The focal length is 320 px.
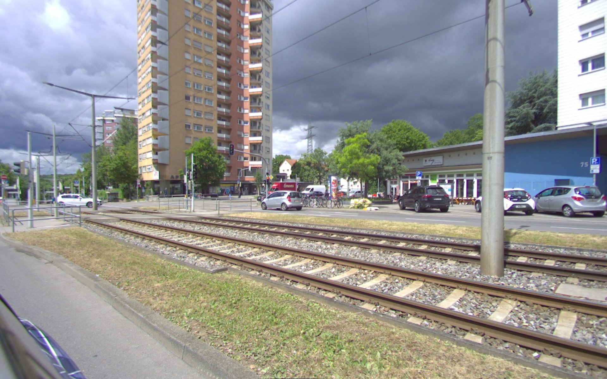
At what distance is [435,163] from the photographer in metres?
36.1

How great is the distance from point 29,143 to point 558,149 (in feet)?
110

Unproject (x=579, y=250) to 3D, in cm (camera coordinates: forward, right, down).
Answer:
(724, 643, 139)

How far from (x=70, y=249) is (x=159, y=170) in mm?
56080

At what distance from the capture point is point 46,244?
861 cm

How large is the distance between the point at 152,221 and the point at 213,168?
39008mm

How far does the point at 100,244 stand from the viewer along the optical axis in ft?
28.0

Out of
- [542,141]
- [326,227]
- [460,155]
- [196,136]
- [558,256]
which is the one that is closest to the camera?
[558,256]

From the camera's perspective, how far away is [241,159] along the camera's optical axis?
2913 inches

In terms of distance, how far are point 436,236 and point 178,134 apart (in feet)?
199

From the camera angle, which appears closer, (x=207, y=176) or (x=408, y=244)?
(x=408, y=244)

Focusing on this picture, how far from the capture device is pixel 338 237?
35.9ft

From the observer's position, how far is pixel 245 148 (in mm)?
74170

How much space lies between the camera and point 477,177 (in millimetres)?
31175

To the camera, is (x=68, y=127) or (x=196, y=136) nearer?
(x=68, y=127)

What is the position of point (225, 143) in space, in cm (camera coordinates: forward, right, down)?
(7157, -1663, -985)

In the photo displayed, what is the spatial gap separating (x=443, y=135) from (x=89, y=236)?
74.1 metres

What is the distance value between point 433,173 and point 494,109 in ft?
109

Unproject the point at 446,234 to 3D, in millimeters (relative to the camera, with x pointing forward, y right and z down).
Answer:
(9846, 4608, 1385)

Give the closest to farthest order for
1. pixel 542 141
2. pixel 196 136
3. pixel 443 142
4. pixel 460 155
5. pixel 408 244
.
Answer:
1. pixel 408 244
2. pixel 542 141
3. pixel 460 155
4. pixel 196 136
5. pixel 443 142

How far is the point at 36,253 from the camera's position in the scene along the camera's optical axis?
7.70 m

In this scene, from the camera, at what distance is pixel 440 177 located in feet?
118

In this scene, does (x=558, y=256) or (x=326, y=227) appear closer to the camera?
(x=558, y=256)
